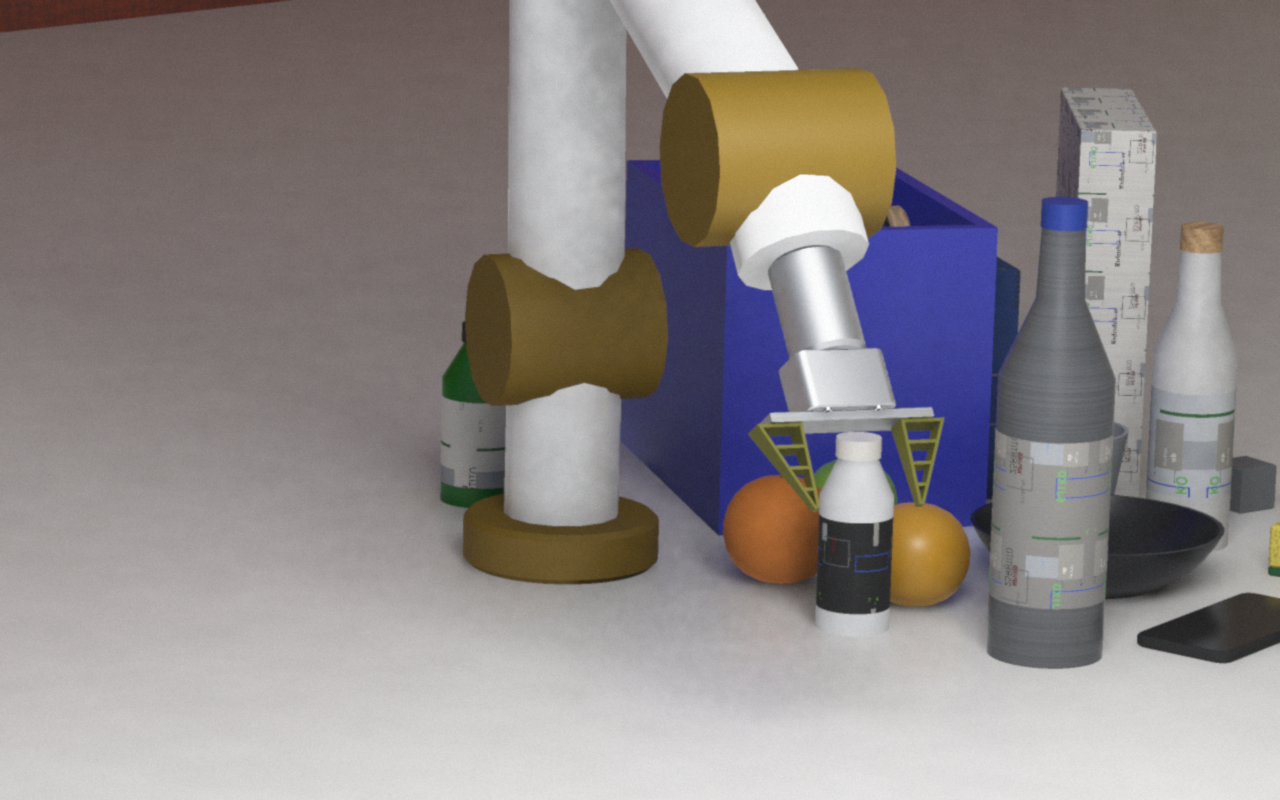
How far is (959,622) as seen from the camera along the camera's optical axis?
3175mm

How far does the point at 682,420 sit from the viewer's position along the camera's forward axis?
347.8 centimetres

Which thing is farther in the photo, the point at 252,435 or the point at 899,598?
the point at 252,435

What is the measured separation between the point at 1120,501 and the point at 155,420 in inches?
31.43

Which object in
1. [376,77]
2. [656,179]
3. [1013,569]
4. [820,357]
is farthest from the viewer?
[376,77]

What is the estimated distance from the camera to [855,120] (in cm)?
282.3

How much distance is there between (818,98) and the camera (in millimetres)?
2823

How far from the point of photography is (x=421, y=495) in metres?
3.481

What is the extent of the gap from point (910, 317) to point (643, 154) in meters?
1.590

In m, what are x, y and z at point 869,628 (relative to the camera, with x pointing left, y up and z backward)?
(-0.152, -0.151, -3.135)

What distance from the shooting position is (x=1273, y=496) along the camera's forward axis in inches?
137.98

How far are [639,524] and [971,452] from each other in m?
0.286

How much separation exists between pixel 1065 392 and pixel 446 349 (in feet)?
3.437

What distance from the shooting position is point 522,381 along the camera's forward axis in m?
3.221

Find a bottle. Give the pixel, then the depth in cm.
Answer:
(1052, 466), 303.9 cm

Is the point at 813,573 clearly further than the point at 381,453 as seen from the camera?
No

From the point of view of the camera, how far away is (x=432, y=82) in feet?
17.677

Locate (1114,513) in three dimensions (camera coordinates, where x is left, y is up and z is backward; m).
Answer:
(-0.335, -0.080, -3.350)
